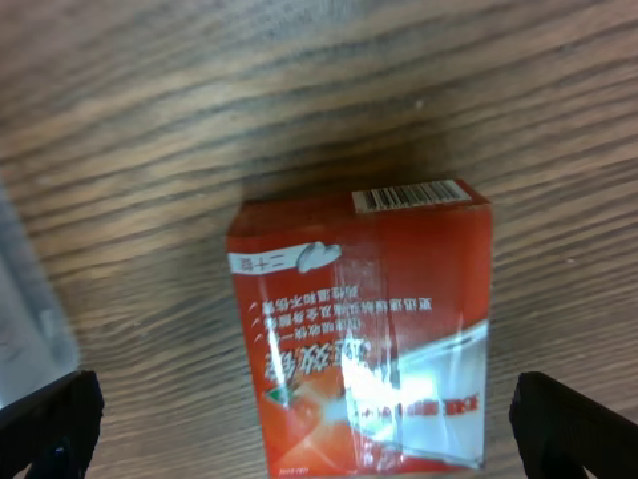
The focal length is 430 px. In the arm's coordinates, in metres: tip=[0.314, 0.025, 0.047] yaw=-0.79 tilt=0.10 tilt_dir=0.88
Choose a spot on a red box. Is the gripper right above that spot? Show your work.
Red box: pixel (362, 264)
Where the gripper would land: (301, 331)
Gap right in the image ≈ 0.017 m
Gap up in the image ≈ 0.020 m
Image right, in the arm's axes = (cos(yaw), sin(yaw)) = (cos(-0.79), sin(-0.79)) = (0.704, -0.710)
Image up, in the arm's axes = (-sin(yaw), cos(yaw)) = (0.710, 0.704)
Move = gap right × image right + gap up × image up = 0.017 × (0.704, -0.710) + 0.020 × (0.710, 0.704) = (0.026, 0.002) m
Target = tip + move = (0.314, 0.025) + (0.026, 0.002) = (0.340, 0.027) m
Distance to move = √(0.026² + 0.002²) = 0.026 m
Lined up (within 0.02 m)? 0.026 ≥ 0.02, so no
